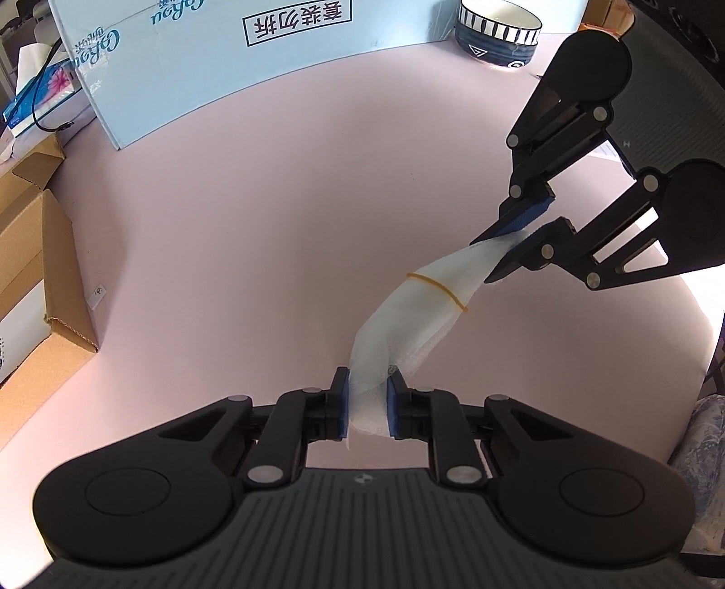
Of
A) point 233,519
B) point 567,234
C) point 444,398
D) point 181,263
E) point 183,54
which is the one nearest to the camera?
point 233,519

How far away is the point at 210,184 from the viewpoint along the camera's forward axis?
0.773 ft

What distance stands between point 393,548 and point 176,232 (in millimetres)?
237

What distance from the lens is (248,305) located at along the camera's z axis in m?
0.19

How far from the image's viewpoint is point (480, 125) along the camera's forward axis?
0.28 m

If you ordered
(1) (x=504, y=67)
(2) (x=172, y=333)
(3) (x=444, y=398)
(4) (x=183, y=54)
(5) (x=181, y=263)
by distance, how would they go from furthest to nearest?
(1) (x=504, y=67) → (4) (x=183, y=54) → (5) (x=181, y=263) → (2) (x=172, y=333) → (3) (x=444, y=398)

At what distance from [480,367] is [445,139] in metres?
0.20

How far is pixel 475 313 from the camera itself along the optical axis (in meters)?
0.19

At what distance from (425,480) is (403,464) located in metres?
0.11

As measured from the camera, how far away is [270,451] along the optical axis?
6.8 cm

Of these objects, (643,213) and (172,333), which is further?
(172,333)

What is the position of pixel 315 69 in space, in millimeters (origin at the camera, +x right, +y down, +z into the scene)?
(-55, -260, 325)

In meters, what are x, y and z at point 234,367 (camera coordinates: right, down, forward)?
(-0.070, 0.039, 0.173)

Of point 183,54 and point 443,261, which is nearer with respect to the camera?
point 443,261

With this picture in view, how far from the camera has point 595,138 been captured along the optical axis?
119 mm

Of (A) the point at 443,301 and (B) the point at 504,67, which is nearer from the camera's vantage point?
(A) the point at 443,301

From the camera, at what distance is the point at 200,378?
0.553 ft

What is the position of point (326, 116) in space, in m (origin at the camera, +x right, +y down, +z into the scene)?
(-0.033, -0.162, 0.276)

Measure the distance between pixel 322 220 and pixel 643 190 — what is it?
18.7cm

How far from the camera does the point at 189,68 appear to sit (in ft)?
0.80

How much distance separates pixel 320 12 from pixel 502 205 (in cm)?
29.8

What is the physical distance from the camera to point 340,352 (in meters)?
0.18

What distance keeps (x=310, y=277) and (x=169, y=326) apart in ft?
0.30
